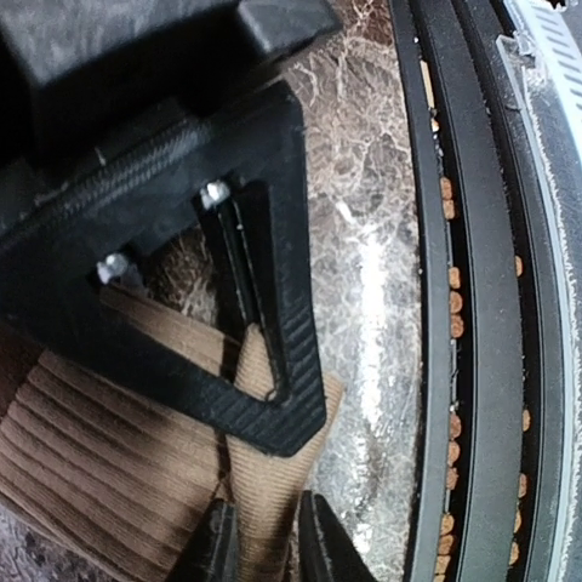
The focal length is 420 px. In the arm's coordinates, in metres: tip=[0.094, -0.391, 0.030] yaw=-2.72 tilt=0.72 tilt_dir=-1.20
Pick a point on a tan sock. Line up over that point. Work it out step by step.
Tan sock: at (89, 450)
Spot straight below the gripper: (265, 496)
Offset right in the image ≈ -0.051 m
Offset up in the image ≈ 0.013 m
Image right, in the arm's axes = (cos(yaw), sin(yaw)) = (cos(-2.72), sin(-2.72)) = (-0.912, -0.409)
Image up, in the arm's axes = (-sin(yaw), cos(yaw)) = (0.409, -0.912)
Move = offset right × image right + offset up × image up = -0.051 × (-0.912, -0.409) + 0.013 × (0.409, -0.912) = (0.052, 0.009) m
Goal = tip + move = (0.094, -0.391) + (0.052, 0.009) = (0.146, -0.382) m
Distance to move = √(0.052² + 0.009²) = 0.053 m
Lined up before moving (within 0.02 m)? 0.053 ≥ 0.02, so no
